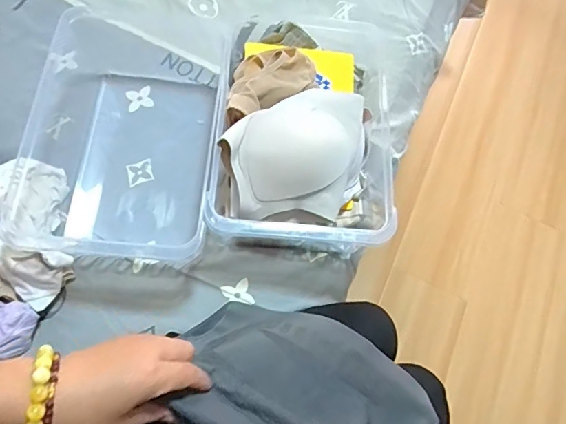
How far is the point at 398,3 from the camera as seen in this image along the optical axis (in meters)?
0.813

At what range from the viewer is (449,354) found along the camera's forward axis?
1.045 meters

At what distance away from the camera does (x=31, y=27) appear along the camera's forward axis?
0.734 meters

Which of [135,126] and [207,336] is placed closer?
[207,336]

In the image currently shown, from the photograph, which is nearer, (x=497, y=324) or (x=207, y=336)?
(x=207, y=336)

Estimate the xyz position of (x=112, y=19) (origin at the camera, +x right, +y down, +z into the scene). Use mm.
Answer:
(-278, -314, 742)

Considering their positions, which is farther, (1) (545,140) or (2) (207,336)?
(1) (545,140)

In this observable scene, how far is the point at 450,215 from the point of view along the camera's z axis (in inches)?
47.03

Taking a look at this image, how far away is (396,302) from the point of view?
1.089 meters

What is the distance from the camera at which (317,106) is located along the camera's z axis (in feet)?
1.921

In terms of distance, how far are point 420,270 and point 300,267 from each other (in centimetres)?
59.7

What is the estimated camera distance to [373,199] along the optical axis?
2.138ft

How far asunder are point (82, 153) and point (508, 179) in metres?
1.096

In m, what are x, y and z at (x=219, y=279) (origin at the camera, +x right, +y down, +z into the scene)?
(-0.085, 0.091, 0.611)

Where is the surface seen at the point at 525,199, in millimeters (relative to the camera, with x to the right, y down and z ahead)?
(663, -33, 1246)

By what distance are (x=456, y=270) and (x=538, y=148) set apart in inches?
19.14

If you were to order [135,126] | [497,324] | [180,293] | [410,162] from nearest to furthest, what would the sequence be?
[180,293], [135,126], [497,324], [410,162]

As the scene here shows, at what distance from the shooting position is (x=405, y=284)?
1111mm

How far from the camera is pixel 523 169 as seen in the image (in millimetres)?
1283

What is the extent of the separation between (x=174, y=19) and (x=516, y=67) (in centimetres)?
112.2

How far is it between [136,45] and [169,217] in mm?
303

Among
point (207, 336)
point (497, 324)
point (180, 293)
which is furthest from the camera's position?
point (497, 324)

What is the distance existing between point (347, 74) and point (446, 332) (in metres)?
0.691
